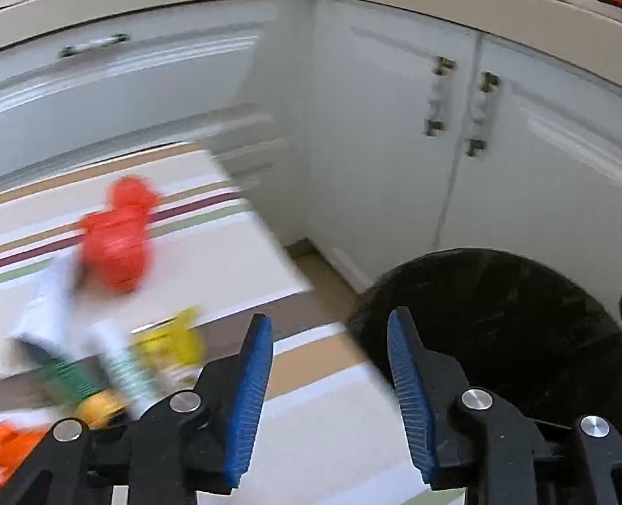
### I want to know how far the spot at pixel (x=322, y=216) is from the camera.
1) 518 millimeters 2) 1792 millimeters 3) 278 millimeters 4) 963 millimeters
4) 963 millimeters

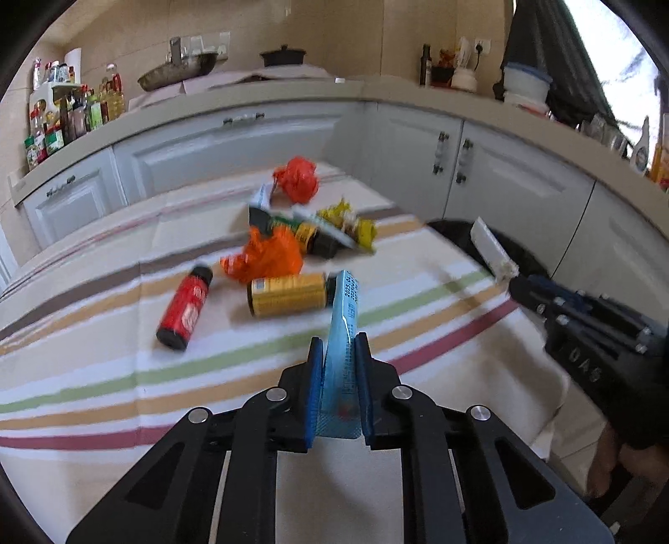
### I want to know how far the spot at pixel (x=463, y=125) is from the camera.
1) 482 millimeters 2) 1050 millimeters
1) 482 millimeters

